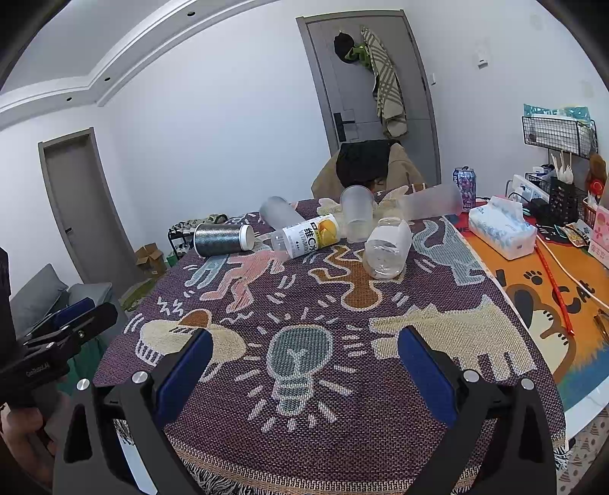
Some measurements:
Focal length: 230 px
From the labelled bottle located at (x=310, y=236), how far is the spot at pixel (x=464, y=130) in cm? 135.8 cm
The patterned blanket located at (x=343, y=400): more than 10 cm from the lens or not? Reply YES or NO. YES
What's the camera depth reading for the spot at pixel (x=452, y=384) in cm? 6.2 cm
